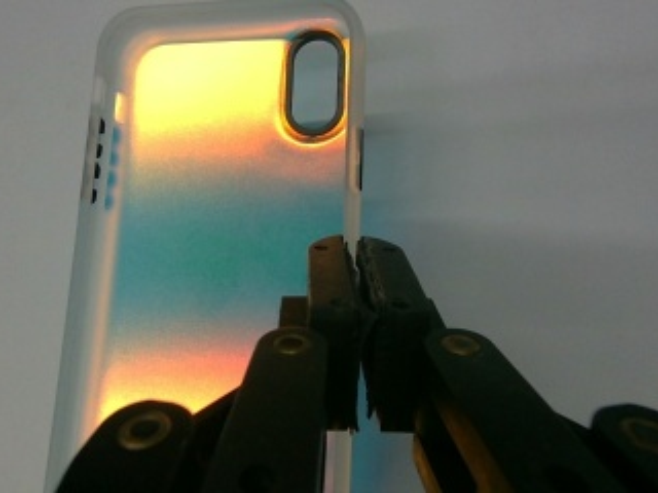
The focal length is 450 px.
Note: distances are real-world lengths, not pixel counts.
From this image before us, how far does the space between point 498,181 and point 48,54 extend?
0.201 m

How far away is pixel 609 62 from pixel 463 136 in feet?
0.149

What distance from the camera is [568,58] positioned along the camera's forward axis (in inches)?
5.30

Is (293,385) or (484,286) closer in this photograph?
(293,385)

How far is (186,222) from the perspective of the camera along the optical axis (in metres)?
0.095

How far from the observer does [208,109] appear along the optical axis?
0.317 feet

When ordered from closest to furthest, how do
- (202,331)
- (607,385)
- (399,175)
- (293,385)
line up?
(293,385), (202,331), (607,385), (399,175)

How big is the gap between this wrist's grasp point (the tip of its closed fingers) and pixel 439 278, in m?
0.032

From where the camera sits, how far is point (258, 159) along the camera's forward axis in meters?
0.094

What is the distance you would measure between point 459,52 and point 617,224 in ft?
0.231

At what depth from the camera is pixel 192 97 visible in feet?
0.319

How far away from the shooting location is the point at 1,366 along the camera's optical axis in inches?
6.48

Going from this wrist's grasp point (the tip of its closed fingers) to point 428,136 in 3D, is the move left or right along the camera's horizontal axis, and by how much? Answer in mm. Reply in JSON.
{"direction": "right", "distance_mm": 26}

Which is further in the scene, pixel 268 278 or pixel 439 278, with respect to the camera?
pixel 439 278

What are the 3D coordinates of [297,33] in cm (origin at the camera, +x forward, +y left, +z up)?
(9.6, 0.7, 4.6)

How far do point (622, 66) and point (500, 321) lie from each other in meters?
0.081

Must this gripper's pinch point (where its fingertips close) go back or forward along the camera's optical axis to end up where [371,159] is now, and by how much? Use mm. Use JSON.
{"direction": "forward", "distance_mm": 31}

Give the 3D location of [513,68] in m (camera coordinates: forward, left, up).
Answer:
(0.138, -0.056, 0.055)

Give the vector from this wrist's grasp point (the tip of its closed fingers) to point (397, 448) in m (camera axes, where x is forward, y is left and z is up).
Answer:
(0.009, -0.014, -0.048)

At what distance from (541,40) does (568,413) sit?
0.356 ft

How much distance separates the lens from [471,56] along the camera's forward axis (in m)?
0.143

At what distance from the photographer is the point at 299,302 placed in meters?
0.083

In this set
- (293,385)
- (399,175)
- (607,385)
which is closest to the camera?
(293,385)

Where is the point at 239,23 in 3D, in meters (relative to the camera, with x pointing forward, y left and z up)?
(0.097, 0.020, 0.049)

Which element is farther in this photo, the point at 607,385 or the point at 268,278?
the point at 607,385

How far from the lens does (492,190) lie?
0.433 ft
